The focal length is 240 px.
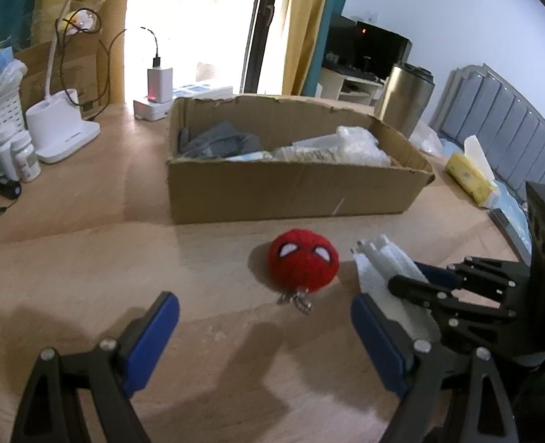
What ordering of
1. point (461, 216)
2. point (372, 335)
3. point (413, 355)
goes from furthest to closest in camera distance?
point (461, 216) → point (372, 335) → point (413, 355)

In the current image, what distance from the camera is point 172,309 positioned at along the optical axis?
10.1 cm

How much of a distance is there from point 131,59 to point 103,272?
2.06 meters

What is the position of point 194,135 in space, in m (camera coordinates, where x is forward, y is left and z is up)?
(0.241, 0.085, 0.095)

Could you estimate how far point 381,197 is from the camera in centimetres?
21.9

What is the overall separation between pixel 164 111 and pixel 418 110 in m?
0.44

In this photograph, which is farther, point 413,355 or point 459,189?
point 459,189

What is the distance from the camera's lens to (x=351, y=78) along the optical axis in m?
1.11

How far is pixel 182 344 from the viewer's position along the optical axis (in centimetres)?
12.4

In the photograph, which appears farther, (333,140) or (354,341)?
(333,140)

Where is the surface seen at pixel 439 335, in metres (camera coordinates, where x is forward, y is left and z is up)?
(0.141, -0.135, -0.089)

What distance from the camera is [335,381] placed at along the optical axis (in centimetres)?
12.3

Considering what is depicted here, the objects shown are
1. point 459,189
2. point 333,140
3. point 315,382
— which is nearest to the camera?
point 315,382

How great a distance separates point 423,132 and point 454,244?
266 millimetres

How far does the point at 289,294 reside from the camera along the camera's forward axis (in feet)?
0.54

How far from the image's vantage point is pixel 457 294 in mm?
188

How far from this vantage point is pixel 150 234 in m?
0.17

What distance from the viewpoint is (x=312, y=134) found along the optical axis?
0.927ft

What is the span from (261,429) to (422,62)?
2318 millimetres

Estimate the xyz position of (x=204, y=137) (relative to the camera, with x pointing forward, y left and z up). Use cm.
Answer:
(21.8, 6.5, 8.3)

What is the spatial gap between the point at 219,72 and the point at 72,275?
2.01 metres

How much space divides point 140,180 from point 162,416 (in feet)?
0.69

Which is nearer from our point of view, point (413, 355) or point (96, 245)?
point (413, 355)
